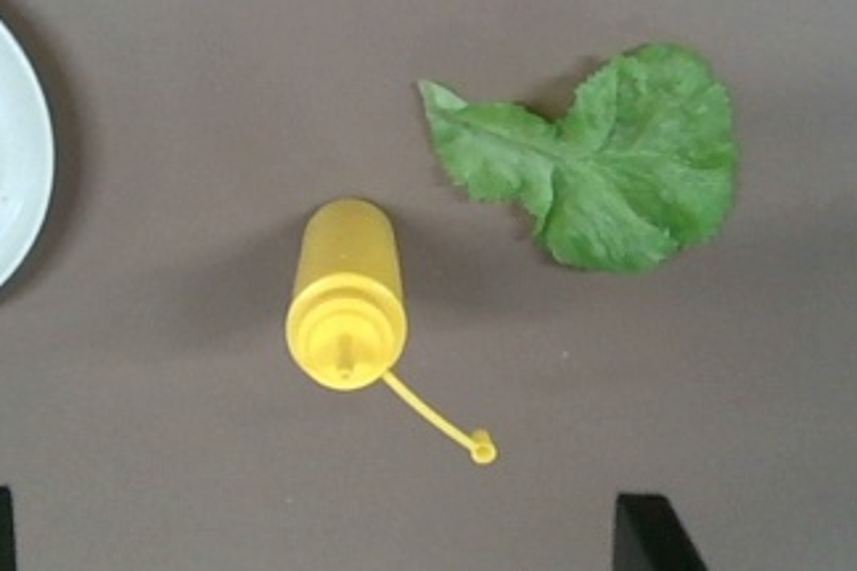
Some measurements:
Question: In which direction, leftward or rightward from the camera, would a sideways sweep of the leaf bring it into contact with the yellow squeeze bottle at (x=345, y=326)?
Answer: Leftward.

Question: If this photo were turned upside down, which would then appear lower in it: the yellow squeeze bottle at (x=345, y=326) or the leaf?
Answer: The leaf.

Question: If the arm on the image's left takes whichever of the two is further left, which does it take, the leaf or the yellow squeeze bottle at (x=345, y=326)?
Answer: The yellow squeeze bottle.

